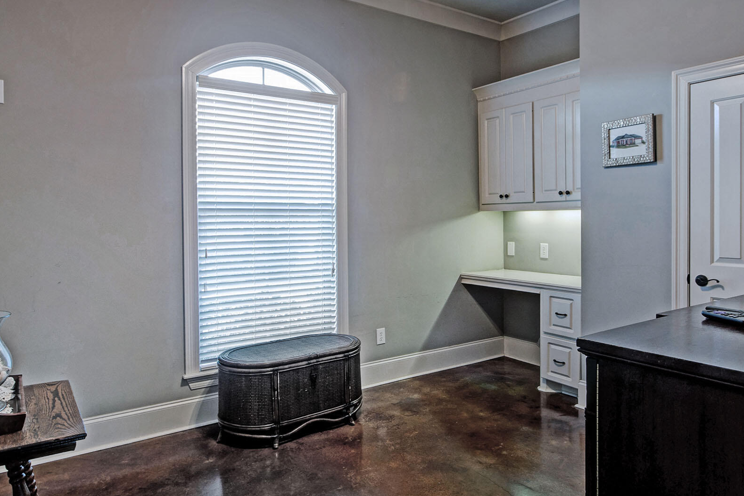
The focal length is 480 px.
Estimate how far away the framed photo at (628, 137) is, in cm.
291.3
